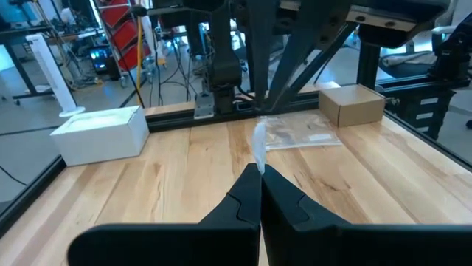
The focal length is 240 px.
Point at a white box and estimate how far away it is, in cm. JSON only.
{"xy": [100, 136], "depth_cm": 48.3}
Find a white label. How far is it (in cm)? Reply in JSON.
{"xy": [430, 100], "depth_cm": 62.5}
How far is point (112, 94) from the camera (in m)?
3.23
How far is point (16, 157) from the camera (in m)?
2.09
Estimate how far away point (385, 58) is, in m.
1.76
